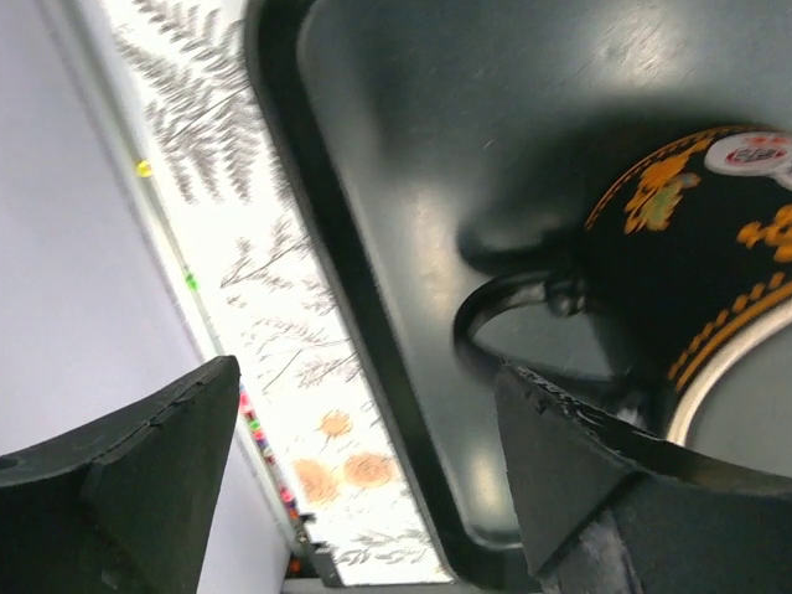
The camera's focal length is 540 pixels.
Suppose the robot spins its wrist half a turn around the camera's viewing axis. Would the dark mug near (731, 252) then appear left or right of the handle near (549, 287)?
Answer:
left
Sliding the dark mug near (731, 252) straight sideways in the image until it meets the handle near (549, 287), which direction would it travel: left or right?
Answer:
left
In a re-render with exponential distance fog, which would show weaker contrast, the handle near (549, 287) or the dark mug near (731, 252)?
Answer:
the handle
